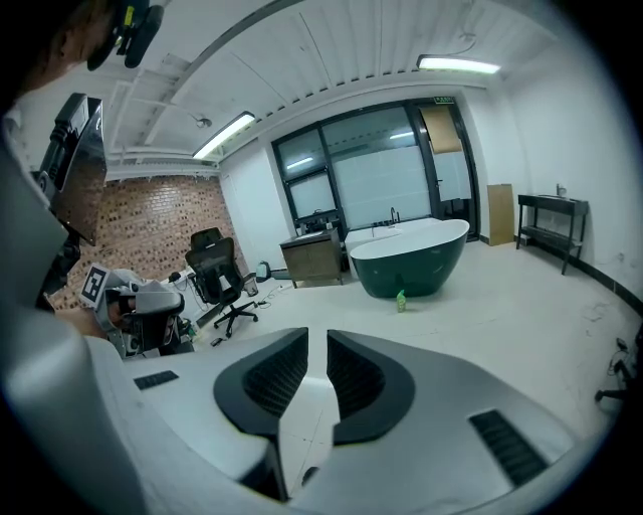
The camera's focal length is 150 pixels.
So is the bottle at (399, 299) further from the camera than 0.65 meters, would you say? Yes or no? yes
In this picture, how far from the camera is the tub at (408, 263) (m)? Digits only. 1.21
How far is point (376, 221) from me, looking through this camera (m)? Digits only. 2.51
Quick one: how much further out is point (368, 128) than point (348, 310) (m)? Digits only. 0.48
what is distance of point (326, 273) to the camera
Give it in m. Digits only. 2.03
